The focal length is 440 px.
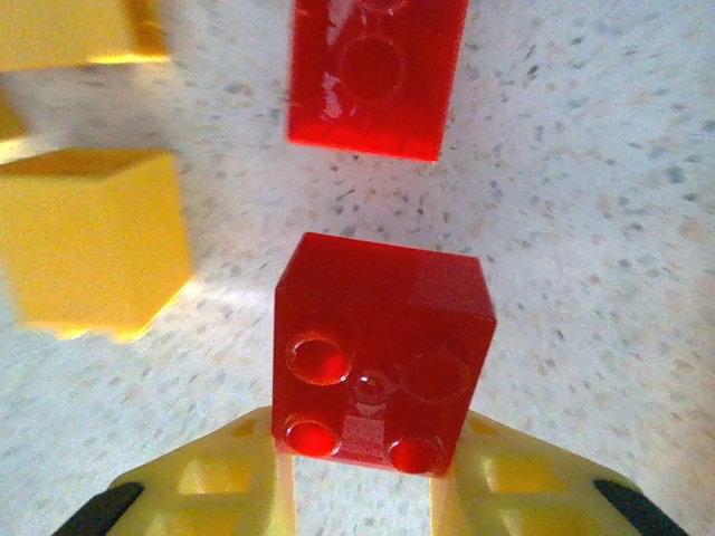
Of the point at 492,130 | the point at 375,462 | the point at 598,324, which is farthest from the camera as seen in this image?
the point at 598,324

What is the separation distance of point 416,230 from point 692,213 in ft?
0.232

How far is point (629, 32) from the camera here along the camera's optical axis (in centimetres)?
9.5

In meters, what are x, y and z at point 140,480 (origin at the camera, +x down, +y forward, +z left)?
(0.030, 0.063, 0.032)

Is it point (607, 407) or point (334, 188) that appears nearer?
point (334, 188)

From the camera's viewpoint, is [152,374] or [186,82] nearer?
[186,82]

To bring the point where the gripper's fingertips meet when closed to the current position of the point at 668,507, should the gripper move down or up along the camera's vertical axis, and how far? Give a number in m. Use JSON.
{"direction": "down", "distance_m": 0.051}

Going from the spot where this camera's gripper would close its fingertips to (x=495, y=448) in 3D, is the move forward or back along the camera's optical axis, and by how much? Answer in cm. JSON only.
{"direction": "back", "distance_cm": 2.1}

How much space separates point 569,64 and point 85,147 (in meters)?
0.125

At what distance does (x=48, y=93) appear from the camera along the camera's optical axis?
0.113 metres

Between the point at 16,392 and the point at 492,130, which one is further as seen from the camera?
the point at 16,392

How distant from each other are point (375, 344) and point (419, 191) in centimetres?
6.0

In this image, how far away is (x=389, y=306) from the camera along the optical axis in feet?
0.211

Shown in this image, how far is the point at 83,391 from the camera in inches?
6.28

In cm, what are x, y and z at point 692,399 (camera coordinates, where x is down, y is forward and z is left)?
(4.0, 13.6, -10.5)

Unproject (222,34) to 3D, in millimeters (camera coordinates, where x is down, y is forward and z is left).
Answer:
(-57, 103, 32)

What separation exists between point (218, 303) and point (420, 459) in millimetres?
87

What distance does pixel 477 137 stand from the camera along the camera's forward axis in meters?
0.108

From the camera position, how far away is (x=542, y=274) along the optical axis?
4.82 inches

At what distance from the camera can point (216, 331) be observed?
142mm

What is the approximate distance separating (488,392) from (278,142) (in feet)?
0.330

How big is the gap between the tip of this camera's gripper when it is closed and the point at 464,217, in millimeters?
61

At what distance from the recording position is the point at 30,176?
0.090 meters

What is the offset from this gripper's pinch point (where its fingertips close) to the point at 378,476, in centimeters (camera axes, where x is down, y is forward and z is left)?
(4.2, 7.2, -0.6)

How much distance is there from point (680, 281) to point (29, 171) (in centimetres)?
16.4

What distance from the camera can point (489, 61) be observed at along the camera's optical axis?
3.95 inches

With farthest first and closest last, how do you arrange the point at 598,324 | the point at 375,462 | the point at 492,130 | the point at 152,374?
the point at 152,374
the point at 598,324
the point at 492,130
the point at 375,462
